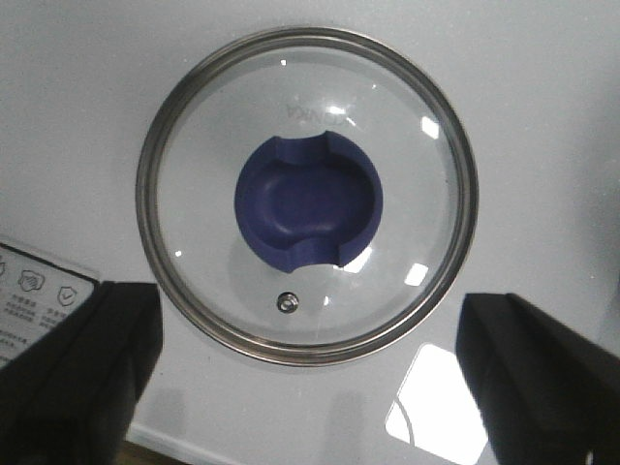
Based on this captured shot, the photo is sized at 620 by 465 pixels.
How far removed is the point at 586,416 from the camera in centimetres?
7.2

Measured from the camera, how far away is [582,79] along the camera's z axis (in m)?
0.246

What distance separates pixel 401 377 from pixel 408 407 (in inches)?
0.68

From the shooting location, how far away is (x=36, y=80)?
0.249 metres

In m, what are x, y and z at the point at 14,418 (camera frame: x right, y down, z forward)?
(-0.041, 0.029, 0.067)

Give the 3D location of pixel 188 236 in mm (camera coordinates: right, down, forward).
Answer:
(-65, 14, 251)

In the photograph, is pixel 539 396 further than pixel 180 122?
No

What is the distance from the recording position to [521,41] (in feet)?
0.806

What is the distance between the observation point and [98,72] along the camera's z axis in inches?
9.77

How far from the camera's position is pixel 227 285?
0.252m

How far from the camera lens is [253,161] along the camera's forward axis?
199 millimetres

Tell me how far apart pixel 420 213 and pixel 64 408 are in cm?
20.4

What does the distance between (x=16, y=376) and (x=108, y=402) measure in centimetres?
1.5

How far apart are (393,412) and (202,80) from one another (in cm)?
20.1

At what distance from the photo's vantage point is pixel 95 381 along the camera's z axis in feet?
0.244

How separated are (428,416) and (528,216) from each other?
0.388 ft

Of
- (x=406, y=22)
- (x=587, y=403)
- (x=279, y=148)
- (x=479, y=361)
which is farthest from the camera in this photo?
(x=406, y=22)

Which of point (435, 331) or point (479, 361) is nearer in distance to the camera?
point (479, 361)

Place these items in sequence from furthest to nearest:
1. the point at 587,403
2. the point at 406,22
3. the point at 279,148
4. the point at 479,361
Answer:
1. the point at 406,22
2. the point at 279,148
3. the point at 479,361
4. the point at 587,403

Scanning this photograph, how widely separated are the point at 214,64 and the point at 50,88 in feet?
0.284

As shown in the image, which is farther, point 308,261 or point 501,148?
point 501,148

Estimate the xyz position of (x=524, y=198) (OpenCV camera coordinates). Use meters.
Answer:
(0.111, -0.007, 0.249)

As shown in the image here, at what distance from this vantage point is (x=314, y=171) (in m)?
0.207
